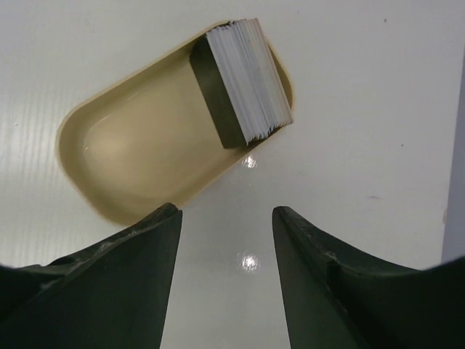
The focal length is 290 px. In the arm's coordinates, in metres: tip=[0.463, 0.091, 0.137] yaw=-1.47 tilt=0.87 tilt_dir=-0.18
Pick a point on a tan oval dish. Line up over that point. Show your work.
Tan oval dish: at (138, 153)
Spot straight below the gripper: (186, 187)
Error right in the picture ≈ -0.042 m
Error up in the picture ≈ 0.031 m
Picture right, in the arm's axes = (cos(yaw), sin(yaw)) = (cos(-1.47), sin(-1.47)) = (0.101, -0.995)
Picture up, in the arm's axes = (-sin(yaw), cos(yaw)) = (0.995, 0.101)
Move = error right × picture right + error up × picture up = -0.042 × (0.101, -0.995) + 0.031 × (0.995, 0.101) = (0.027, 0.045) m
Target = tip + move = (0.463, 0.091) + (0.027, 0.045) = (0.490, 0.136) m
Length of the move = √(0.027² + 0.045²) = 0.052 m
Lined up before the move (within 0.02 m)? 0.052 ≥ 0.02, so no
